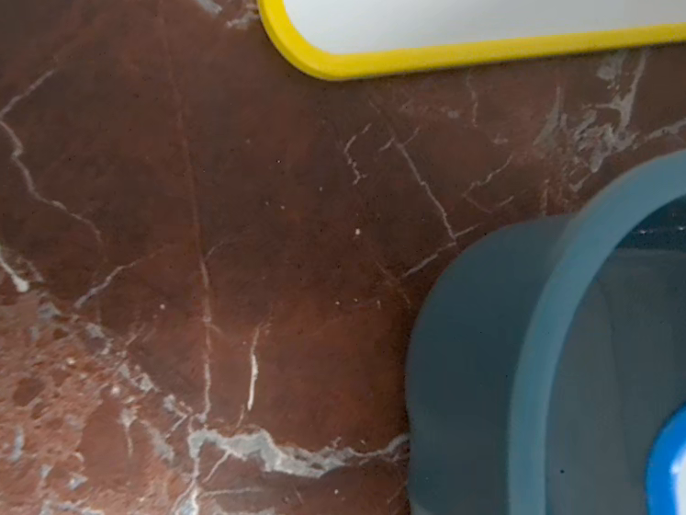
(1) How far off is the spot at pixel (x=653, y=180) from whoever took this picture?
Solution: 12.0 centimetres
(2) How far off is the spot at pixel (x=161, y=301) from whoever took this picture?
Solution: 15.3 centimetres
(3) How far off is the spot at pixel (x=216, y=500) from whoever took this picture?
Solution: 15.9 centimetres
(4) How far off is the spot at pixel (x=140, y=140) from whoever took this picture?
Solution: 15.1 centimetres
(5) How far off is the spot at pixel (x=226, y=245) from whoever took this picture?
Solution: 16.0 centimetres
